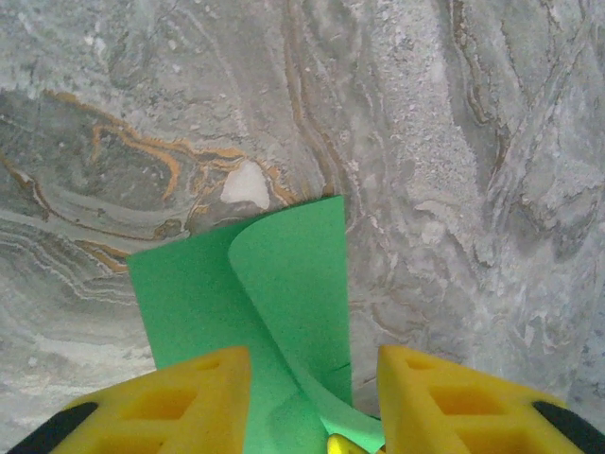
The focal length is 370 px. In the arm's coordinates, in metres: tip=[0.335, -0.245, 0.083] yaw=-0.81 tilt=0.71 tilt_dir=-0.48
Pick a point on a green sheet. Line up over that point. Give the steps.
Green sheet: at (259, 284)
Spot straight below the gripper: (206, 289)
Error right in the picture ≈ 0.022 m
Error up in the picture ≈ -0.003 m
Picture right, in the arm's axes = (cos(yaw), sin(yaw)) = (cos(-0.81), sin(-0.81)) = (0.689, -0.724)
Picture up, in the arm's axes = (-sin(yaw), cos(yaw)) = (0.724, 0.689)
Move = error right · picture right + error up · picture up = 0.022 · (0.689, -0.724) + (-0.003) · (0.724, 0.689) = (0.013, -0.018) m
Goal = tip + move = (0.335, -0.245) + (0.013, -0.018) = (0.348, -0.263) m
Length of the move = √(0.013² + (-0.018)²) = 0.022 m
Lined up before the move (within 0.02 m)? 0.022 ≥ 0.02, so no
